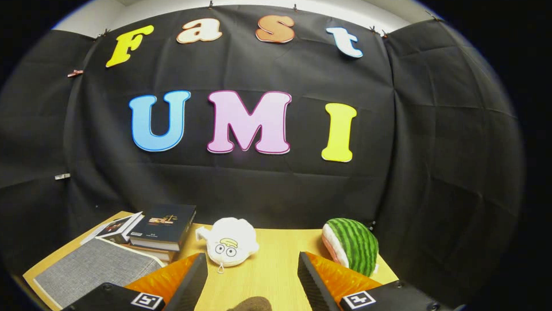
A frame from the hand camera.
Is the spot at pixel (270, 189) farther from the camera than the open booklet at (116, 228), or is it the other way around? Reply in plain English.
From the camera's viewpoint, the farther of the spot at pixel (270, 189) and the open booklet at (116, 228) is the spot at pixel (270, 189).

distance camera the spot at pixel (279, 43)
A rough figure will do. Reply in plain English.
In this image, the depth of the spot at pixel (279, 43) is roughly 0.78 meters.

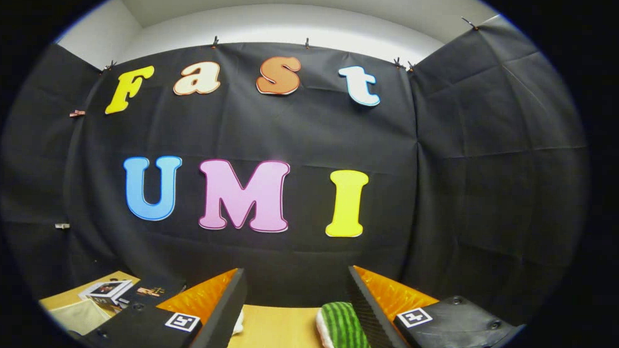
Is the spot at pixel (372, 60) farther from the camera than the white sole at (343, 333), or is it the other way around? Reply in plain English.
From the camera's viewpoint, the farther of the spot at pixel (372, 60) and the white sole at (343, 333) is the spot at pixel (372, 60).

distance camera the spot at pixel (393, 85)
A rough figure will do. Reply in plain English.
In this image, the depth of the spot at pixel (393, 85) is roughly 0.97 meters.

